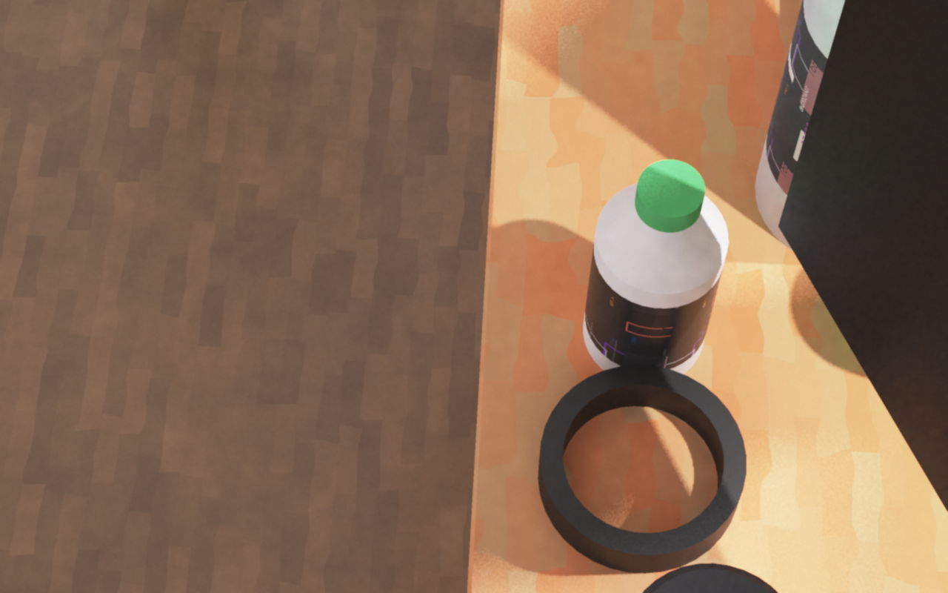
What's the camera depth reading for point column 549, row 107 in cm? 101.3
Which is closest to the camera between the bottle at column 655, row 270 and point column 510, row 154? bottle at column 655, row 270
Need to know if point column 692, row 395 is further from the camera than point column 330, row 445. no
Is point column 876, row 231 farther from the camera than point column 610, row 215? no
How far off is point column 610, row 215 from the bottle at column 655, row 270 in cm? 3.5
